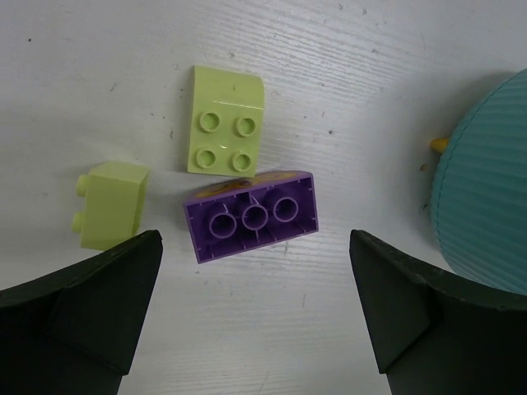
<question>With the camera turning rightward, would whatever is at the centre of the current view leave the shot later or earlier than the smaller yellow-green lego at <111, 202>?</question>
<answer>Later</answer>
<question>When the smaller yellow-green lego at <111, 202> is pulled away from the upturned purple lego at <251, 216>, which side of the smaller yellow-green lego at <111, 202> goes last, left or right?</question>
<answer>Right</answer>
